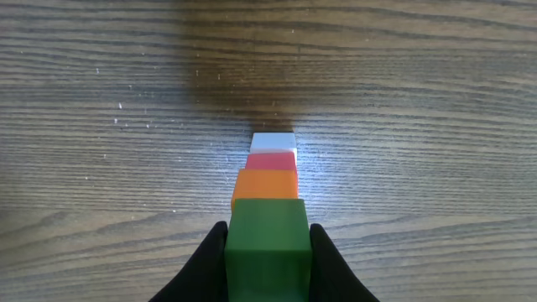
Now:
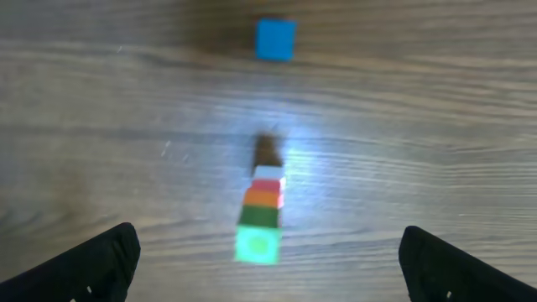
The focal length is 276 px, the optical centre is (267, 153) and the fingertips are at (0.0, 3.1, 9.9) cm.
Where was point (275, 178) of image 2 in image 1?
[284, 147]
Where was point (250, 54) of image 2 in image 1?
out of view
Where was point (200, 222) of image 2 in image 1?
[179, 216]
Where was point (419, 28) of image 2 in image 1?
out of view
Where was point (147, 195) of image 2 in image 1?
[103, 182]
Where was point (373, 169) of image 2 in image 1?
[426, 129]
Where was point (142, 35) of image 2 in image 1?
out of view
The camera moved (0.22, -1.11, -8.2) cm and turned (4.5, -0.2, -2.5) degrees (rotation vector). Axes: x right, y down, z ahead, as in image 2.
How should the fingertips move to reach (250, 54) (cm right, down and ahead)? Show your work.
In image 1: out of view, so can't triangulate
Depth by eye ≈ 22.9 cm
Right of the camera = (x − centre x) × depth / focal length = (250 − 267) × 22.9 / 276 = -1.4 cm
Down from the camera = (y − centre y) × depth / focal length = (54 − 153) × 22.9 / 276 = -8.2 cm
From the fingertips = (right, down, depth) − fingertips = (-1.4, -8.2, 22.9) − (0.0, 3.1, 9.9) = (-1.4, -11.3, 13.0) cm
Between the fingers? no
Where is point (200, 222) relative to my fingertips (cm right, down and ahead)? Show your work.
In image 1: (179, 216)
Lens distortion: small
Without the rotation = (179, 216) rotated by (-4.5, 0.2, 2.5) degrees = (175, 235)
Parallax in x = 175 − 200 = -25 px
Pixels from centre = 175 − 267 = -92 px
Depth = (focal length × move right − pixels from centre × move ahead) / parallax = (276 × 0.22 − (-92) × (-8.2)) / (-25) = (60.72 − 754.4) / (-25) = -693.68 / (-25) = 27.7 cm
Right of the camera = (x − centre x) × depth / focal length = (200 − 267) × 27.7 / 276 = -6.7 cm
Down from the camera = (y − centre y) × depth / focal length = (222 − 153) × 27.7 / 276 = 6.9 cm
From the fingertips = (right, down, depth) − fingertips = (-6.7, 6.9, 27.7) − (0.0, 3.1, 9.9) = (-6.7, 3.8, 17.8) cm
Between the fingers? no
